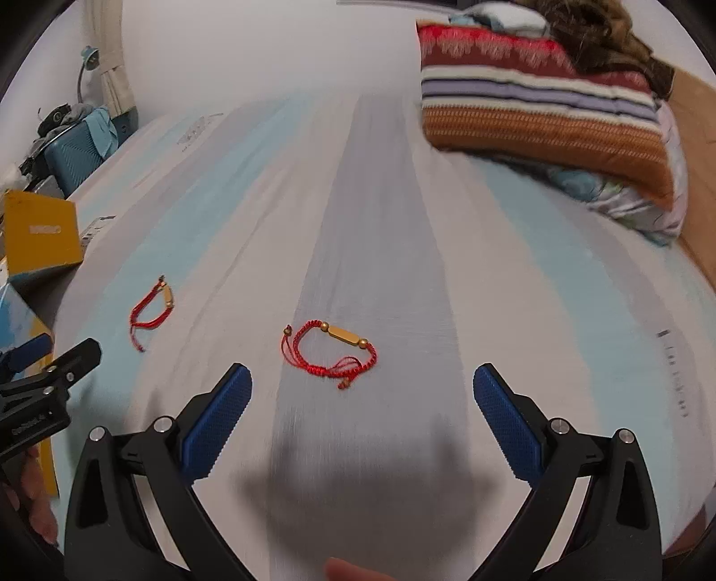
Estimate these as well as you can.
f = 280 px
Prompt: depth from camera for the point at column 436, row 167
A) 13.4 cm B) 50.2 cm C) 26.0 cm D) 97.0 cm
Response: B

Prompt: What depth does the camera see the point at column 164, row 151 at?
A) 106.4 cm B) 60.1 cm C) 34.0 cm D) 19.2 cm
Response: B

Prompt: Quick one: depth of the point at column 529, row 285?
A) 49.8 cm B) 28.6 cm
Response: B

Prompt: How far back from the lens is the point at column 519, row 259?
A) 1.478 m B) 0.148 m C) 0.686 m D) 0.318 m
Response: D

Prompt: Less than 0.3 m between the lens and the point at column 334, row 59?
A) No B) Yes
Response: A

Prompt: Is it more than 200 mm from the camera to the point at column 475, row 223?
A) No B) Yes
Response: B

